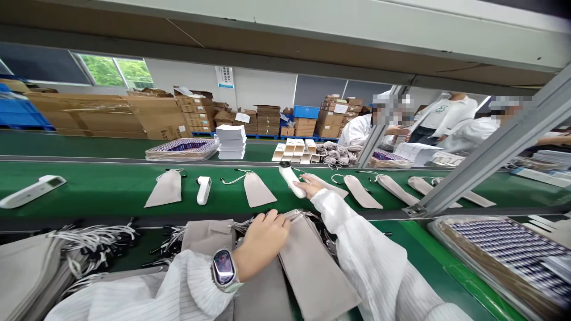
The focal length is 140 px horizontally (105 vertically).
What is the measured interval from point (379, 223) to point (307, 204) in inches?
8.10

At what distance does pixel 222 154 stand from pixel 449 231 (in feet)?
2.655

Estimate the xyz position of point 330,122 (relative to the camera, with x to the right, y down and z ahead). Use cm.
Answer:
(96.6, -123.8, 328.5)

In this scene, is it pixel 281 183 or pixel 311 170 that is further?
pixel 311 170

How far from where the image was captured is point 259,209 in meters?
0.391

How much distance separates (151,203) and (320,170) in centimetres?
59.7

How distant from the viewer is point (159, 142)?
1.032 metres

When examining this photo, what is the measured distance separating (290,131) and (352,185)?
304.0 cm

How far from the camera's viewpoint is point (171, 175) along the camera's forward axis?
47.4cm

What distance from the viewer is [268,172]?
0.615 metres

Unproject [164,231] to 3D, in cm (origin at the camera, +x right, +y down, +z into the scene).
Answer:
(-27.4, 20.3, 30.4)

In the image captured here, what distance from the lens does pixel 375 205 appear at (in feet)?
1.428

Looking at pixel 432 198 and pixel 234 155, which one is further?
pixel 234 155

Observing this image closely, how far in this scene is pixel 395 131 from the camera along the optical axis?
32.81 inches

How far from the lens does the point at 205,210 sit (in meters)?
0.375

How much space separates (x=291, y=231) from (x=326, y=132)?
3440 mm

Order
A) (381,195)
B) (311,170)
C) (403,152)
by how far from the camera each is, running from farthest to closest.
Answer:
(403,152) → (311,170) → (381,195)

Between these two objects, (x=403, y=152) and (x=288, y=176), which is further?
(x=403, y=152)

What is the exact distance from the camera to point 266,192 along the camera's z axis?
1.441 feet

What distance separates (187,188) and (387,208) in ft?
2.148

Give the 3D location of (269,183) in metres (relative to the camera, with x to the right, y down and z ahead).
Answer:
(-0.078, 0.109, 0.532)

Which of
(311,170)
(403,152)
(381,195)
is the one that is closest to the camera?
(381,195)

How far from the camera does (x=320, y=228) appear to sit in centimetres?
33.8
